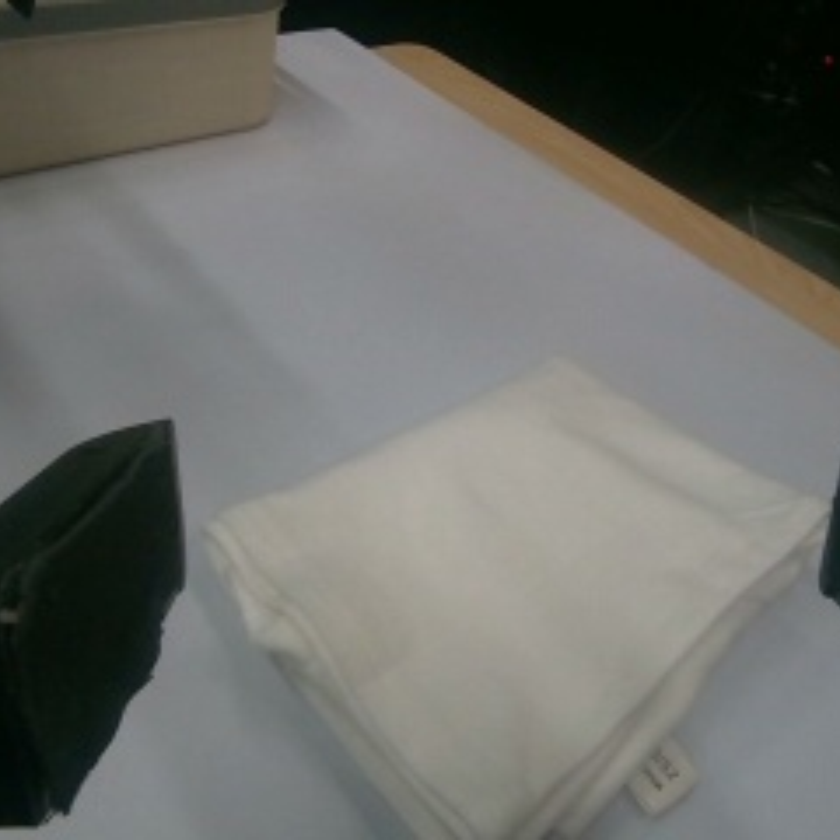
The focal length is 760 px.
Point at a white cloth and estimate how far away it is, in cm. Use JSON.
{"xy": [502, 586], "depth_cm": 23.9}
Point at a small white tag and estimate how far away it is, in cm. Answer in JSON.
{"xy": [666, 778], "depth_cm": 22.8}
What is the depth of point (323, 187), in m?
0.455
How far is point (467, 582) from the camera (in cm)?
23.9
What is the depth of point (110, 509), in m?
0.072
